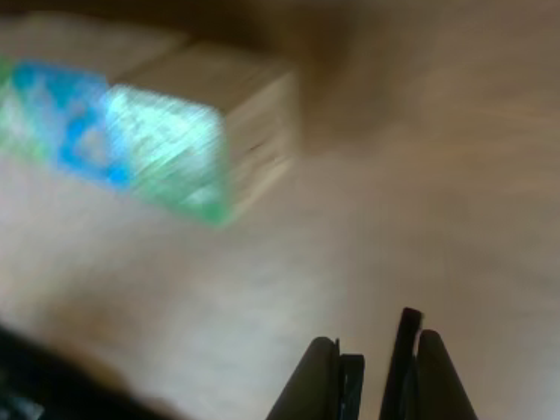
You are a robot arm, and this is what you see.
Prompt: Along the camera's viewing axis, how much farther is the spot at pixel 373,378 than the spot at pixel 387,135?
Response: From the viewpoint, the spot at pixel 373,378 is farther than the spot at pixel 387,135 by approximately 6.3 cm.

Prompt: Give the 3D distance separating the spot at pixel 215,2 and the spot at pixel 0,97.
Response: Straight-line distance, the spot at pixel 215,2 to the spot at pixel 0,97: 6.3 cm.

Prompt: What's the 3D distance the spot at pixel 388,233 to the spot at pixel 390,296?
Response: Measured point to point, the spot at pixel 388,233 and the spot at pixel 390,296 are 2.6 cm apart.

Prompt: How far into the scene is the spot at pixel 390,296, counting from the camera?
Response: The estimated depth of the spot at pixel 390,296 from the camera is 14.9 cm.

